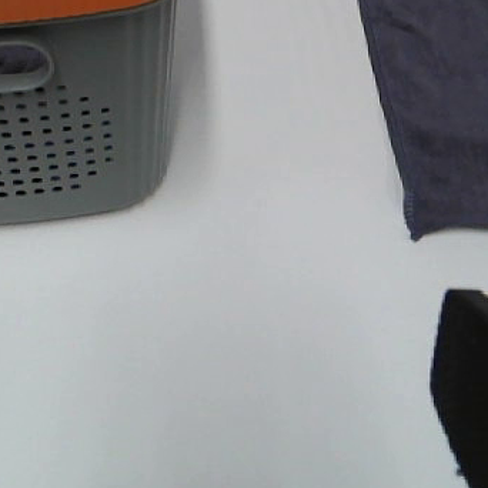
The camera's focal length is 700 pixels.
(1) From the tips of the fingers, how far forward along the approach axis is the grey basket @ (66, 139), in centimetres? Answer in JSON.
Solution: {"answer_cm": 25.2}
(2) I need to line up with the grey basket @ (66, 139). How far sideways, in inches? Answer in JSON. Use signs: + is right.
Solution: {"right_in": -2.6}
